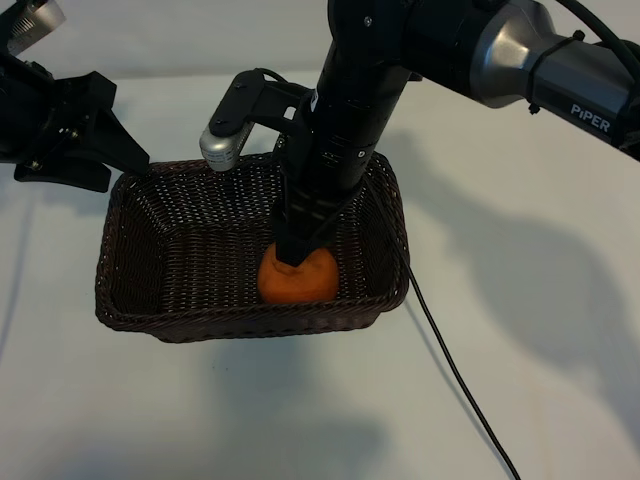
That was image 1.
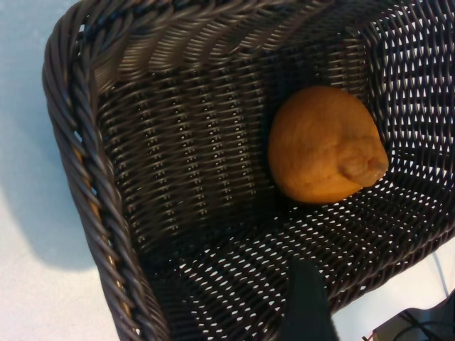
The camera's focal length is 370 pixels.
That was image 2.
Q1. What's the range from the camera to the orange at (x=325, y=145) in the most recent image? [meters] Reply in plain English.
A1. Relative to the camera, the orange at (x=325, y=145) in the most recent image sits at a depth of 0.166 m.

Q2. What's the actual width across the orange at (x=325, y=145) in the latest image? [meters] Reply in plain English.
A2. Width-wise, the orange at (x=325, y=145) in the latest image comes in at 0.054 m.

